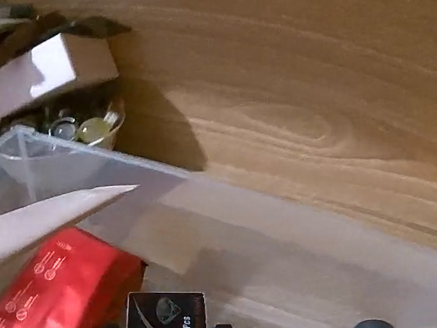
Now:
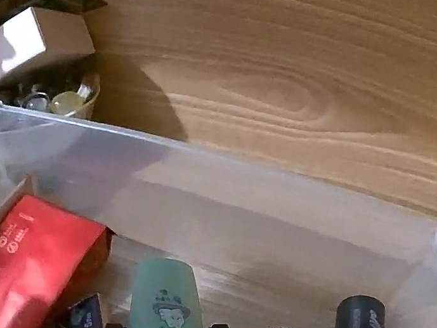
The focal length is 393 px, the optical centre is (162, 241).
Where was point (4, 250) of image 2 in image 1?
[41, 277]
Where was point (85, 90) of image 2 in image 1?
[112, 117]
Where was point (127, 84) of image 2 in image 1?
[150, 109]
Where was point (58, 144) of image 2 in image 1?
[86, 170]
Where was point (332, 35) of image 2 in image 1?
[349, 67]
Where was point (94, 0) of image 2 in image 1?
[119, 26]
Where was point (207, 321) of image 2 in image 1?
out of view
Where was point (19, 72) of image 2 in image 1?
[47, 97]
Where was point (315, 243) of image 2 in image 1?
[334, 272]
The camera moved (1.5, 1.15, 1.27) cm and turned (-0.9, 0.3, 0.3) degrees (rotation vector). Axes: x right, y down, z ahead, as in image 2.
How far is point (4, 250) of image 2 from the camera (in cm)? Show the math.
Match in image 1: (41, 277)
Lens distortion: too large to triangulate
Estimated depth ≈ 19.2 cm
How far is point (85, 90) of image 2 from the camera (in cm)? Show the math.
Match in image 1: (112, 117)
Lens distortion: too large to triangulate
Estimated depth ≈ 24.9 cm
